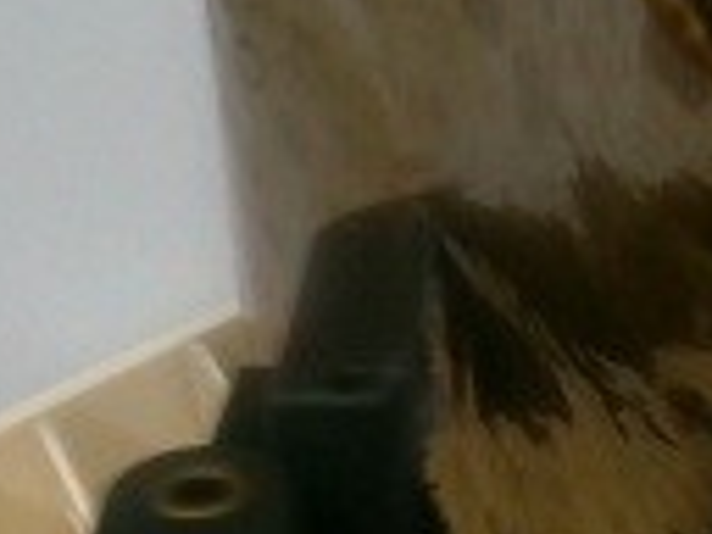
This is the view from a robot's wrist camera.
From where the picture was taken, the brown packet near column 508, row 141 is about 8 cm away.
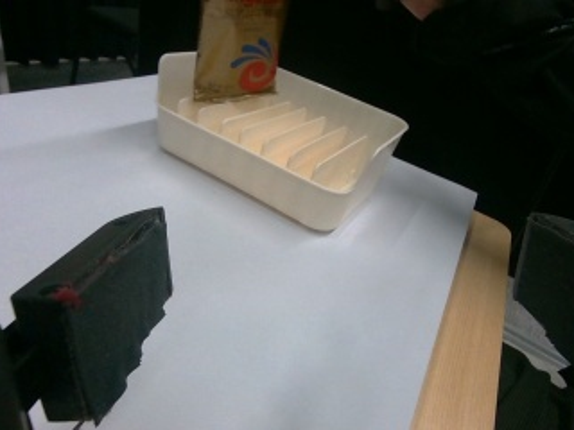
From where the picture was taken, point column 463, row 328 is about 33 cm away.
